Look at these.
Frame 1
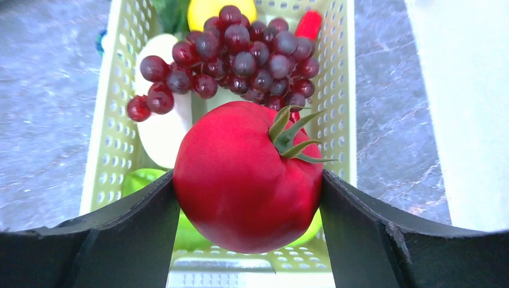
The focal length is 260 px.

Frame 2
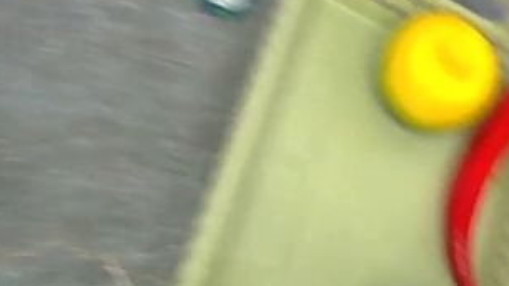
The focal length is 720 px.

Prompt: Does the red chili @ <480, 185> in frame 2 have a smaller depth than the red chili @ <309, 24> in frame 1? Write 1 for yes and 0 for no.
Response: 0

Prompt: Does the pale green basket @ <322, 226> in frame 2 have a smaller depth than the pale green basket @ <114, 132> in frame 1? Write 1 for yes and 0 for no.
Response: 0

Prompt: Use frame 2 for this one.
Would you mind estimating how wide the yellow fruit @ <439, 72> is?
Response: 73 mm

